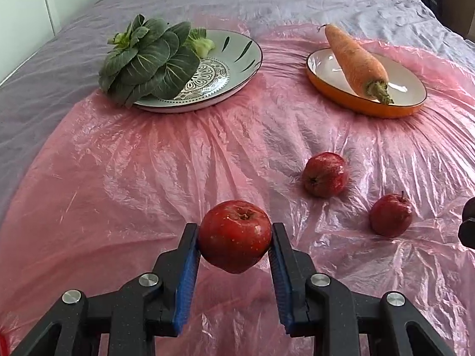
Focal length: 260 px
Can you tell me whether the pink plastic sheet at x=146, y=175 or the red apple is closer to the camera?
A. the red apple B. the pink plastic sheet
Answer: A.
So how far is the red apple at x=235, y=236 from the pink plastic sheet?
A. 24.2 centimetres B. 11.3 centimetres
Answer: B.
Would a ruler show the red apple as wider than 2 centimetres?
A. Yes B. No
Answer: A.
